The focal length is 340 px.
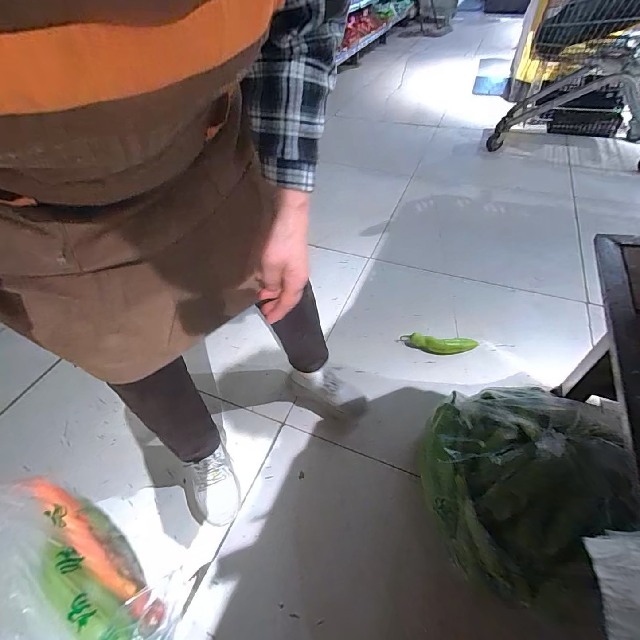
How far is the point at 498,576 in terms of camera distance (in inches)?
26.29

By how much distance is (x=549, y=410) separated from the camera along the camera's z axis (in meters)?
0.806

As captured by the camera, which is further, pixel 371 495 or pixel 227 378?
pixel 227 378

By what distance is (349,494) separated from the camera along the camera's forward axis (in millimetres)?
840

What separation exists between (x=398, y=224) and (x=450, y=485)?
1384 mm

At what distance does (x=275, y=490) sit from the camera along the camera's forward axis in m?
0.865

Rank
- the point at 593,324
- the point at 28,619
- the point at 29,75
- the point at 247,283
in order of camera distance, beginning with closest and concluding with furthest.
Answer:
the point at 29,75 < the point at 247,283 < the point at 28,619 < the point at 593,324

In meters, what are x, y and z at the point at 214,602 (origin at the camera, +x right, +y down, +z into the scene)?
(-0.221, 0.594, 0.713)

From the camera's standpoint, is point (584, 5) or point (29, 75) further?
point (584, 5)

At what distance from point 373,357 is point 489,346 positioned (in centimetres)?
40.3

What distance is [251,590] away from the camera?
73.0 centimetres

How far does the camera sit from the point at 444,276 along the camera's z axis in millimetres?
1582

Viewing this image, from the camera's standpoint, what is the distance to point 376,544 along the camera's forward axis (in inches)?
29.72

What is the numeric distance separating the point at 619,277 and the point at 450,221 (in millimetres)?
1306

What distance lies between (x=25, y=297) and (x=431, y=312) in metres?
1.204

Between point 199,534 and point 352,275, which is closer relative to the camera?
point 199,534

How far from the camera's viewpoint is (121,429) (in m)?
0.994

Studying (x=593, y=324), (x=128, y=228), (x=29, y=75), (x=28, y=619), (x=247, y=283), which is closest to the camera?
(x=29, y=75)

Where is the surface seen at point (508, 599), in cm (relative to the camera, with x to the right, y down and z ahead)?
(36.3, 53.7, 65.2)

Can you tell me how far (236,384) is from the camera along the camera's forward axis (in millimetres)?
1085

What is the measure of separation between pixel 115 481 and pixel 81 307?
0.679 meters

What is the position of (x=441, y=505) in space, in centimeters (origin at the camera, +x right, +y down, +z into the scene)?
(26.7, 40.7, 74.6)

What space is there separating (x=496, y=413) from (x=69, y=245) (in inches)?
35.04
